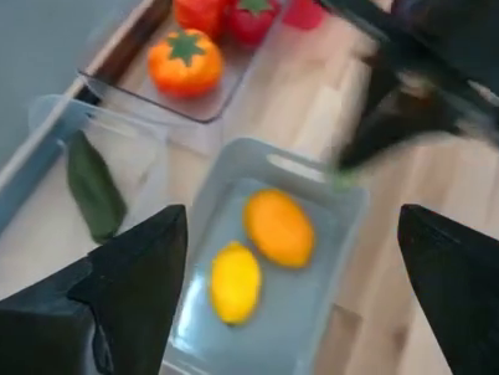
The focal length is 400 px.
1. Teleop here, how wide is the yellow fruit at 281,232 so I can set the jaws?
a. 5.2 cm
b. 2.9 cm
a
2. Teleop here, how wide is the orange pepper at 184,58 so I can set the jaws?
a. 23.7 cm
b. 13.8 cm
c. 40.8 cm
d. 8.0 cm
d
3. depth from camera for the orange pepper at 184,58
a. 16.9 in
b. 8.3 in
a
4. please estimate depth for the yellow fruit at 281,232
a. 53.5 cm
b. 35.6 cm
b
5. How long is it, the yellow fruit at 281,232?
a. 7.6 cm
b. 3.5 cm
a
